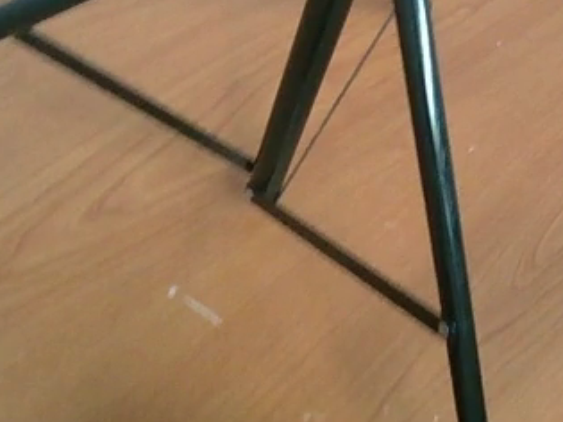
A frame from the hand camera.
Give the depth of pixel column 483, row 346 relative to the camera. 40.4 centimetres
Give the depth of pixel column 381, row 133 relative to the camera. 48.2 centimetres
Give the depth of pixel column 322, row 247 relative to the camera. 33.9 centimetres
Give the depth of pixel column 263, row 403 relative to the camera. 35.7 centimetres
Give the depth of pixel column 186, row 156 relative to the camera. 43.3 centimetres
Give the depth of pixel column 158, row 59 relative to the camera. 47.1 centimetres
